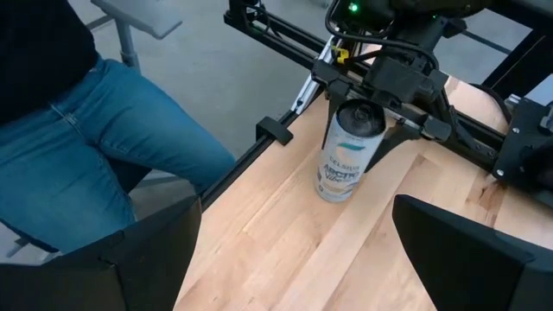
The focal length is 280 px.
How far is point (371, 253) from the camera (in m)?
0.371
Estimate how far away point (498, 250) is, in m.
0.063
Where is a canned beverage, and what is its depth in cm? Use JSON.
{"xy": [358, 122], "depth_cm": 28.9}
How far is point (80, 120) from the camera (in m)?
0.593
